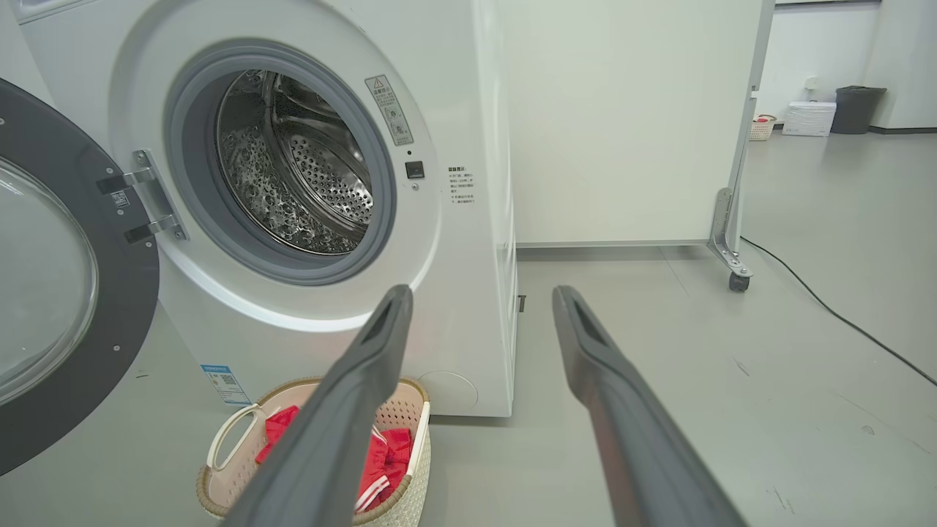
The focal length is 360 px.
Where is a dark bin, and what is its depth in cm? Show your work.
Pixel: (853, 110)
Edges: (855, 134), (862, 86)
Apparent size = sqrt((862 - 855)^2 + (134 - 86)^2) = 49 px
True size: about 28.2 cm
Depth = focal length * true size / apparent size = 360 * 28.2 / 49 = 207.2 cm
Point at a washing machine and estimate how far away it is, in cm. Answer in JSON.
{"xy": [468, 110], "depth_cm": 37.9}
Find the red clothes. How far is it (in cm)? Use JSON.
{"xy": [380, 458], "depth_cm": 51.0}
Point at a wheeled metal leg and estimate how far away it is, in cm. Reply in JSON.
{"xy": [732, 248], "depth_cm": 102.7}
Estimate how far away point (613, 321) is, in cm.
86.5
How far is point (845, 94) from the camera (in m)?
2.110
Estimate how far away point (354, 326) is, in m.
0.548
